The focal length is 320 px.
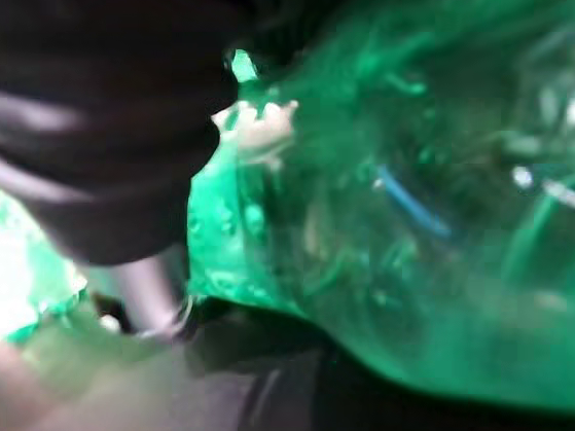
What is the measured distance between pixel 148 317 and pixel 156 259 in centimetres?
2.6

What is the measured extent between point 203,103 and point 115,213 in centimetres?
3.0

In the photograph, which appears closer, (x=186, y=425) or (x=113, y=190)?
(x=113, y=190)

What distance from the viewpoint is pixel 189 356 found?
0.14 m

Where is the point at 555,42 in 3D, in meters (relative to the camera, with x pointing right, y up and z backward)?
(0.057, 0.037, -0.070)

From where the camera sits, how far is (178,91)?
5.6cm

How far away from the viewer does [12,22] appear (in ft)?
0.13

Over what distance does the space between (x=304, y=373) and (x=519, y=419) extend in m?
0.06

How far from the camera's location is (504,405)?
7.8 cm

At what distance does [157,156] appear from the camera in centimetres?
6.3

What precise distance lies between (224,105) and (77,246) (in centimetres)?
4.6

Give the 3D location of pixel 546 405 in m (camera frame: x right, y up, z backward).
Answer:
(0.059, -0.043, -0.072)

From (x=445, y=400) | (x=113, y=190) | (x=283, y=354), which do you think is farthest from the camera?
(x=283, y=354)

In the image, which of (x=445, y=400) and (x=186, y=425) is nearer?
(x=445, y=400)

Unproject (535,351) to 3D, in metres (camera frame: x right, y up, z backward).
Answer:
(0.054, -0.030, -0.070)

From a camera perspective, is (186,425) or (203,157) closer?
(203,157)

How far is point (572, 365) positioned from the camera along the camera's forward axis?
67 mm

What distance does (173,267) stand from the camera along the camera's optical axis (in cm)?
9.4

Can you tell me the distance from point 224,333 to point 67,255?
7.6cm

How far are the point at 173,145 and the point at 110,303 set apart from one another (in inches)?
2.34

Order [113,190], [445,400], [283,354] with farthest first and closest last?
[283,354], [445,400], [113,190]

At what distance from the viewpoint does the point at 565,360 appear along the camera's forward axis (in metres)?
0.07

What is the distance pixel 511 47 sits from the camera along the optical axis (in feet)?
0.24
